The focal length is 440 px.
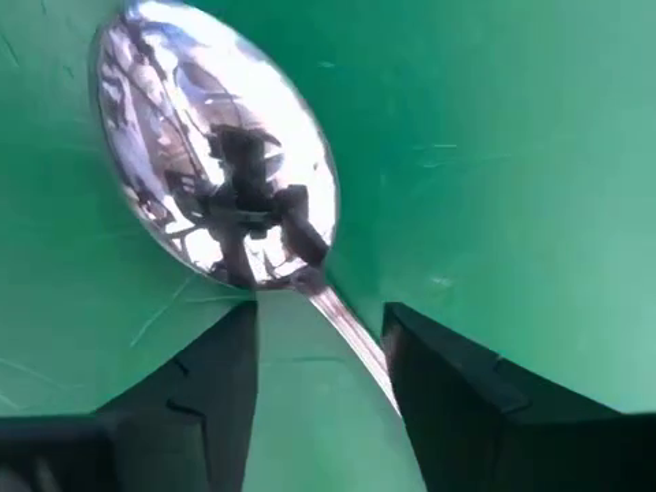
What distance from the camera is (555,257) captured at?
0.132 m

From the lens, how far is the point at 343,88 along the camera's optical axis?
9.8cm

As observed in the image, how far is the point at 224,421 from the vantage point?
0.066 metres

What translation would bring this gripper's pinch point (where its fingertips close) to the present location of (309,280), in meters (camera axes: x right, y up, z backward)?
(-0.006, 0.010, -0.002)

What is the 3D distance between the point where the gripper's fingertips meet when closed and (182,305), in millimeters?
38

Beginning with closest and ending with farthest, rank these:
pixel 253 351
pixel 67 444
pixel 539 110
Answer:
pixel 67 444, pixel 253 351, pixel 539 110

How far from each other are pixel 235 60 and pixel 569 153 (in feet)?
0.285

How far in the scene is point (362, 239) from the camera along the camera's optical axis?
115 millimetres

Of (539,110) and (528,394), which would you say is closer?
(528,394)

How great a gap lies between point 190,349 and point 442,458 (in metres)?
0.048

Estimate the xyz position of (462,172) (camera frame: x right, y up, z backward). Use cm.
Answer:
(3.3, 1.8, -11.3)

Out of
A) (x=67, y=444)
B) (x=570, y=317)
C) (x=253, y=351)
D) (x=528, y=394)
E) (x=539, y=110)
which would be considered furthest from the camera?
(x=570, y=317)

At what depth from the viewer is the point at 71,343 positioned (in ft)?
0.352

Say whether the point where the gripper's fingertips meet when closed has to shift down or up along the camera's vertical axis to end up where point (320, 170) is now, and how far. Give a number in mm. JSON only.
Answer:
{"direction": "up", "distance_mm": 34}

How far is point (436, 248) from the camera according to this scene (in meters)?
0.121

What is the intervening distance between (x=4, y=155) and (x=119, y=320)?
0.046m

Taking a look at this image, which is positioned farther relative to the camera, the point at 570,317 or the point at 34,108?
the point at 570,317

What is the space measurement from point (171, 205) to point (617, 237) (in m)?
0.123

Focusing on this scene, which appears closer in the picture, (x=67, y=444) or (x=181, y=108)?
(x=67, y=444)

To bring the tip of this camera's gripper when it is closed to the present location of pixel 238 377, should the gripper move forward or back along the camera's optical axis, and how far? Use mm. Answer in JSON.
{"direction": "back", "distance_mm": 36}

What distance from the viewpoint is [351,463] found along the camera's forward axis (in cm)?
15.0

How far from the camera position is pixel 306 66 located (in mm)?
94

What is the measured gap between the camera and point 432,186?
0.113 metres

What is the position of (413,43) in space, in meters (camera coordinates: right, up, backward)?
(0.018, 0.044, -0.097)

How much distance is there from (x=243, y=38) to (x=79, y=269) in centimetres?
6.4

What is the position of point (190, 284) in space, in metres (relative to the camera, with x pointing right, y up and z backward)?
(-0.034, -0.010, -0.108)

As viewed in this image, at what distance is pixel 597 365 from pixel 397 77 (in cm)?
12.2
